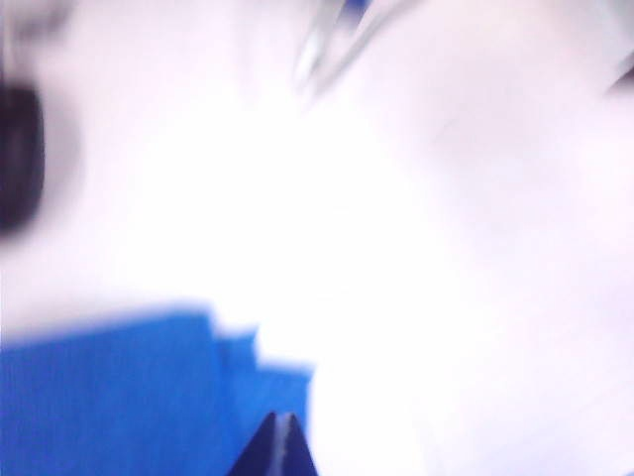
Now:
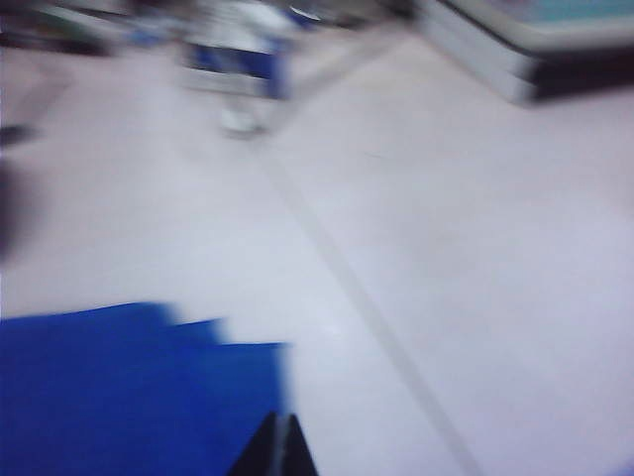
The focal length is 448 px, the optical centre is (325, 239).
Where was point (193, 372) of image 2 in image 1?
[231, 398]
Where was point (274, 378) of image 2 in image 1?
[303, 409]
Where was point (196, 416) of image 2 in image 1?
[232, 447]
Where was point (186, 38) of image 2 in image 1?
out of view
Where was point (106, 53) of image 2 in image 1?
out of view
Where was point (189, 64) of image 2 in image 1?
out of view
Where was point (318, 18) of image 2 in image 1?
out of view
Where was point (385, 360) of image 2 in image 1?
[402, 399]
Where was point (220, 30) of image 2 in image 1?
out of view
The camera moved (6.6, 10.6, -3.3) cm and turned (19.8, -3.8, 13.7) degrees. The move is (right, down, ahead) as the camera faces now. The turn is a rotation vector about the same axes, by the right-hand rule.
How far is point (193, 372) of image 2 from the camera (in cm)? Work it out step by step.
In image 1: (231, 398)
Lens distortion: small
Corrected for the turn = (231, 398) rotated by (-19.8, 3.8, -13.7) degrees = (314, 622)
Shift in y = 622 − 372 = 250 px
Pixels from centre = 622 − 239 = 383 px
Depth = (focal length × move down − pixels from centre × move ahead) / shift = (448 × 10.6 − 383 × (-3.3)) / 250 = (4748.8 − (-1263.9)) / 250 = 6012.7 / 250 = 24.1 cm
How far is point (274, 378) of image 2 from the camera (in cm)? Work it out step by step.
In image 1: (303, 409)
Lens distortion: small
Corrected for the turn = (303, 409) rotated by (-19.8, 3.8, -13.7) degrees = (403, 618)
Shift in y = 618 − 378 = 240 px
Pixels from centre = 618 − 239 = 379 px
Depth = (focal length × move down − pixels from centre × move ahead) / shift = (448 × 10.6 − 379 × (-3.3)) / 240 = (4748.8 − (-1250.7)) / 240 = 5999.5 / 240 = 25.0 cm
